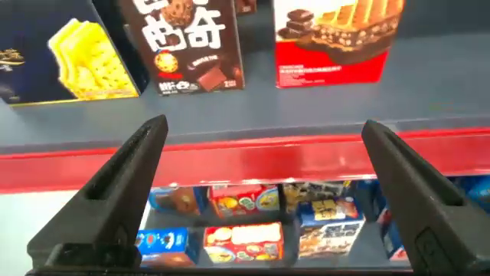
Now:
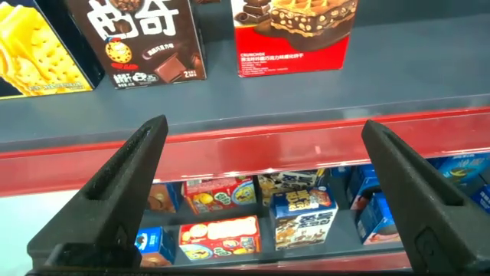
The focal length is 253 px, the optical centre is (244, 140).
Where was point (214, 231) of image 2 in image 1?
[238, 235]
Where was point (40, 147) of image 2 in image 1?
[94, 147]
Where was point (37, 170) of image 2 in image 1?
[89, 168]
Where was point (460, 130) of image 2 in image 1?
out of view
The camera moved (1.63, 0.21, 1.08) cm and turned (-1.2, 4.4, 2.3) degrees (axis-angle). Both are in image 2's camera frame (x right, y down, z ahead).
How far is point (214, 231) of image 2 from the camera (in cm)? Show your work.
In image 1: (238, 235)
Lens distortion: small
Without the rotation = (238, 235) rotated by (1.2, -4.4, -2.3) degrees = (222, 230)
Parallax in x = 222 - 214 = 8 px, too small to triangulate
Depth: about 46.6 cm
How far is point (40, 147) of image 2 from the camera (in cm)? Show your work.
In image 1: (94, 147)
Lens distortion: small
Without the rotation = (94, 147) rotated by (1.2, -4.4, -2.3) degrees = (67, 149)
Parallax in x = 67 - 40 = 27 px
Pixels from centre = 67 - 244 = -177 px
Depth = (focal length * move right - pixels from centre * move ahead) / parallax = (253 * 1.63 - (-177) * 1.08) / 27 = (412.39 - (-191.16)) / 27 = 603.55 / 27 = 22.4 cm
